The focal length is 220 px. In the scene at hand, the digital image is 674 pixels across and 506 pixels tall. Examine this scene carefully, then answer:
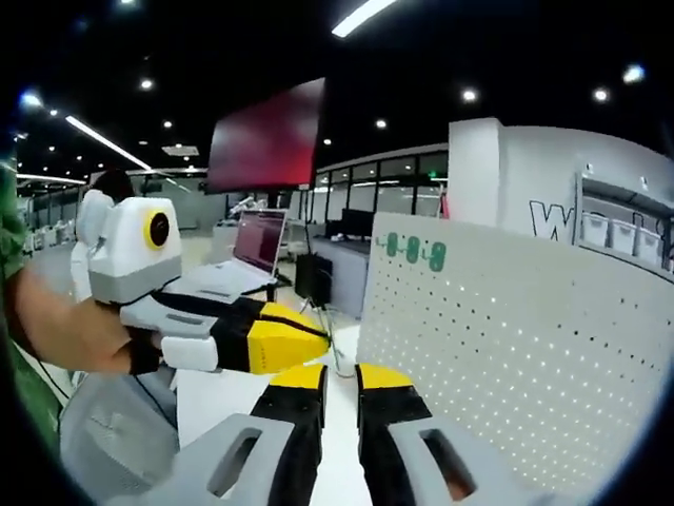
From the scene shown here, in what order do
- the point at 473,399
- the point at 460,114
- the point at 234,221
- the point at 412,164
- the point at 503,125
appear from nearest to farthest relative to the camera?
the point at 473,399 < the point at 503,125 < the point at 460,114 < the point at 412,164 < the point at 234,221

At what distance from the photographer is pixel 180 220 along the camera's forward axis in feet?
15.45

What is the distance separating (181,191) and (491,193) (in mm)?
6469

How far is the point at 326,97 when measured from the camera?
1.626 feet

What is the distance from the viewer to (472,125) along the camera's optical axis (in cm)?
199.9

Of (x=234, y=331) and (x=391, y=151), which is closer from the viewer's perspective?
(x=234, y=331)

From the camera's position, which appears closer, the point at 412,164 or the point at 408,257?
the point at 408,257

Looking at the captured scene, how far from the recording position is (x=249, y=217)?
2.864 ft

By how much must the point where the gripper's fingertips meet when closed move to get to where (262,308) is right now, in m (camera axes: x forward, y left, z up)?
(0.012, 0.063, 0.024)

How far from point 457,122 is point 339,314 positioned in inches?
112.24

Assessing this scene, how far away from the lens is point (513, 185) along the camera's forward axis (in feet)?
6.22

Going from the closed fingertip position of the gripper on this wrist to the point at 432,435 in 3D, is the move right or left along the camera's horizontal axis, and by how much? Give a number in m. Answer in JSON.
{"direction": "right", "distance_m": 0.017}

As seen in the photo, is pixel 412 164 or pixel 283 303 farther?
pixel 412 164

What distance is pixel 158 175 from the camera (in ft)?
13.12

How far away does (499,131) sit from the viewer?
1768 millimetres

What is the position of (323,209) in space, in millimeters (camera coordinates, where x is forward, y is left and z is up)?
(5580, 433, 1322)

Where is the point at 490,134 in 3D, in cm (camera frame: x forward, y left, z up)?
(182.6, -172.2, 146.0)

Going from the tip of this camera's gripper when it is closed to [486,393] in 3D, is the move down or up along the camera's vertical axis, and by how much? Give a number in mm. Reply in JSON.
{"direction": "down", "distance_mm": 134}

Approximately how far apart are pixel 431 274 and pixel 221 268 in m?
0.80

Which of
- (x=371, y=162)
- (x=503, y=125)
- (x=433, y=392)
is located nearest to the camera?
(x=433, y=392)

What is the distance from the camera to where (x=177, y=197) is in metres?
4.52

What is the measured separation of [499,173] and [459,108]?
116.9 cm

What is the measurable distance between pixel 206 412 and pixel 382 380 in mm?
409

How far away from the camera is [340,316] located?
8.046 ft

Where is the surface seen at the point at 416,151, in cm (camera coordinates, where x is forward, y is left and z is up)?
(349.7, -136.1, 197.4)

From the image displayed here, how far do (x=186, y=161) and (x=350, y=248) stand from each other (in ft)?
16.97

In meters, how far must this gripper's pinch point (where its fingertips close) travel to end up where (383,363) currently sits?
0.34
